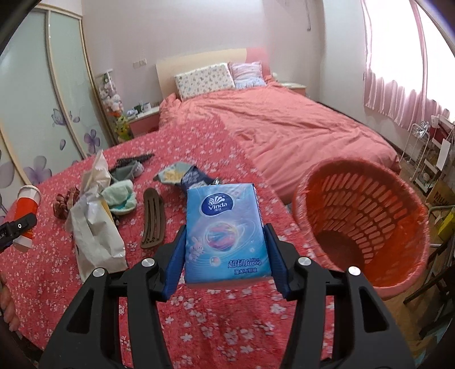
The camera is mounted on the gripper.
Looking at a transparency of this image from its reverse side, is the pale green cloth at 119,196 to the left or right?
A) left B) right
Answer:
B
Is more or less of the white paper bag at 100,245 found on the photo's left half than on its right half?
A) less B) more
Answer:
B
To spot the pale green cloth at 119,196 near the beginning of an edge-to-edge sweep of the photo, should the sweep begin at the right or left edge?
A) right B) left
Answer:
B
